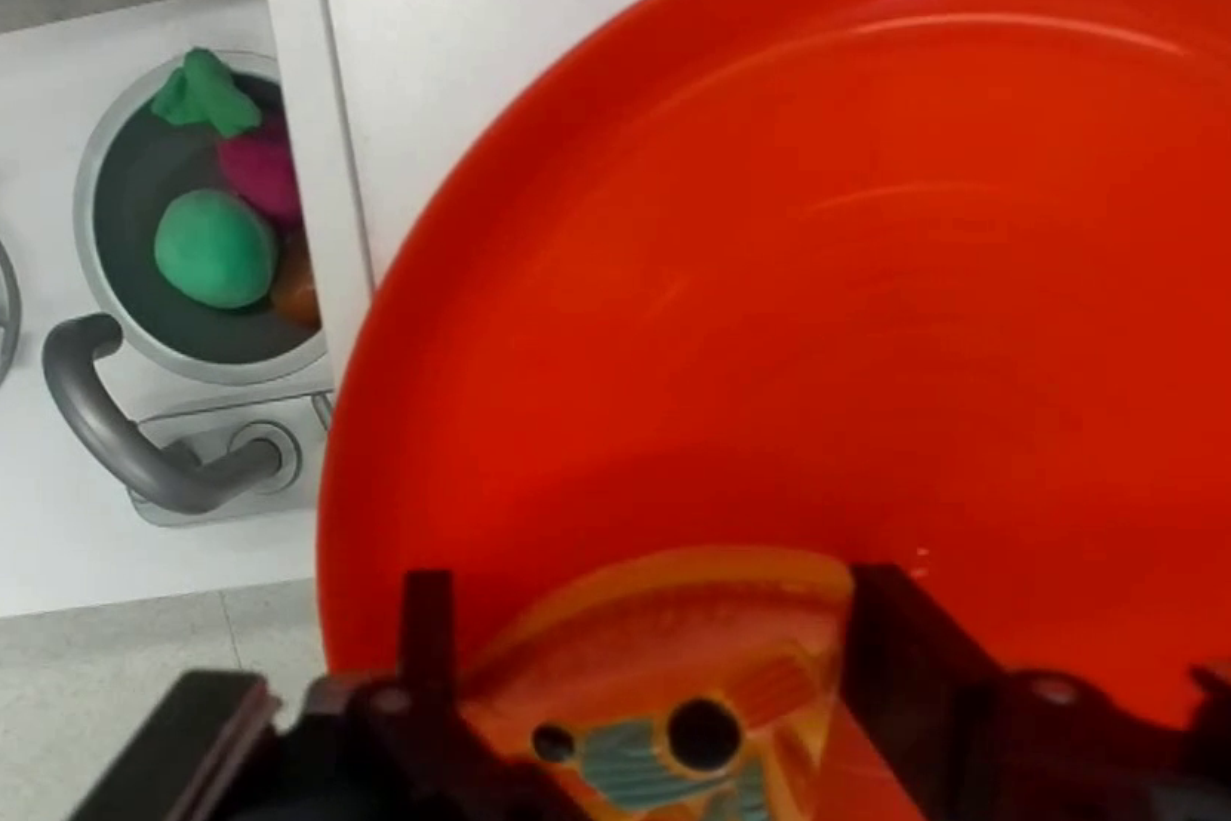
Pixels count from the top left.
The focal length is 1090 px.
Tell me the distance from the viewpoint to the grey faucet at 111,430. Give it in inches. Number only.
16.4

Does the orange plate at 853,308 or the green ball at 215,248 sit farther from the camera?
green ball

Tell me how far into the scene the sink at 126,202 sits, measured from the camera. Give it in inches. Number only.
22.6

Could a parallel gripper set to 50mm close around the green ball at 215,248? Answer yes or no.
No

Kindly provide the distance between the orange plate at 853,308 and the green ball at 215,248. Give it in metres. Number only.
0.464

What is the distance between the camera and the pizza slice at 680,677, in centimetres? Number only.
16.8

